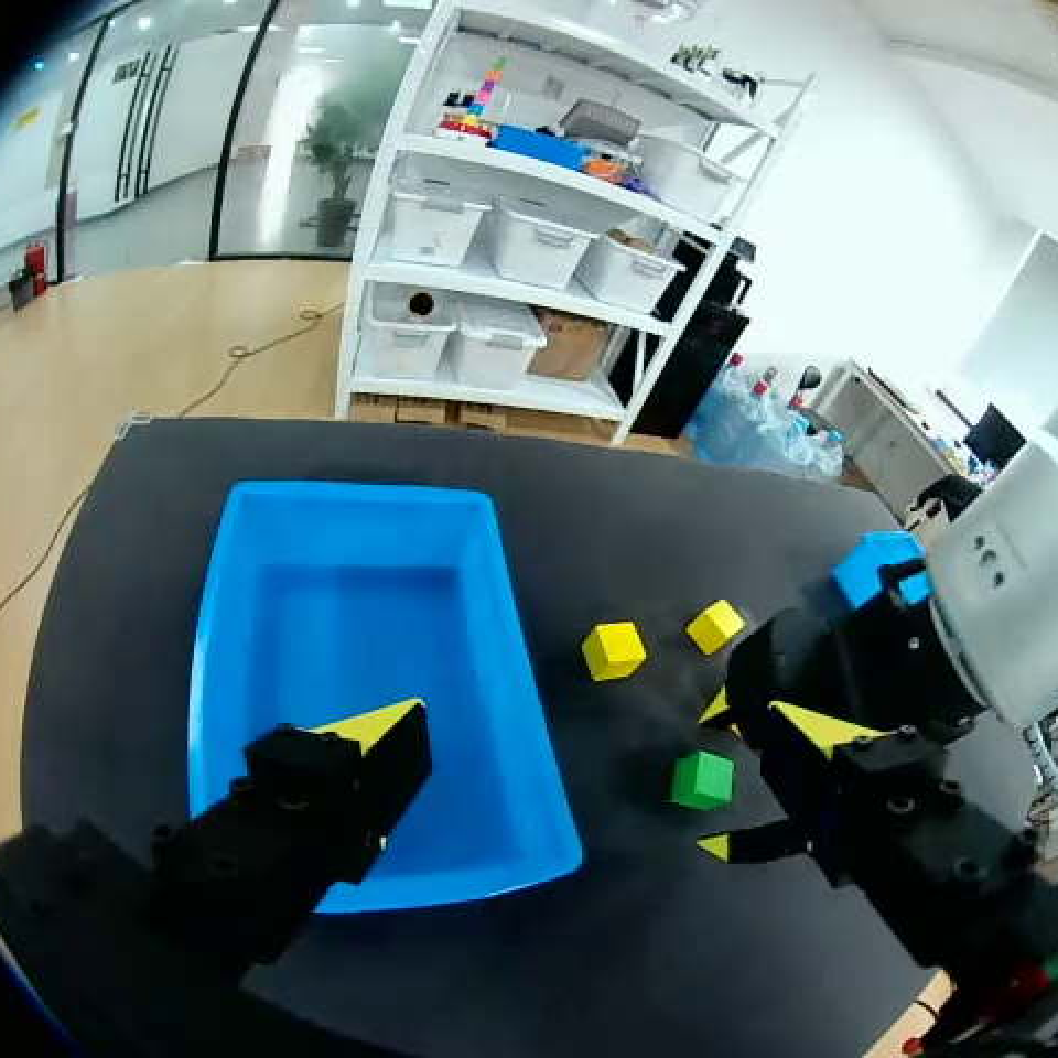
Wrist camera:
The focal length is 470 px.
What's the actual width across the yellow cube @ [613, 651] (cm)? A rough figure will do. about 4 centimeters
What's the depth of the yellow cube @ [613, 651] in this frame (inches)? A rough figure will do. about 12 inches
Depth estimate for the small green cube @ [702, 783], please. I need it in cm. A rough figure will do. about 26 centimeters
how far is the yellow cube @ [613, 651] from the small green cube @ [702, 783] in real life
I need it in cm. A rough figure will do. about 11 centimeters
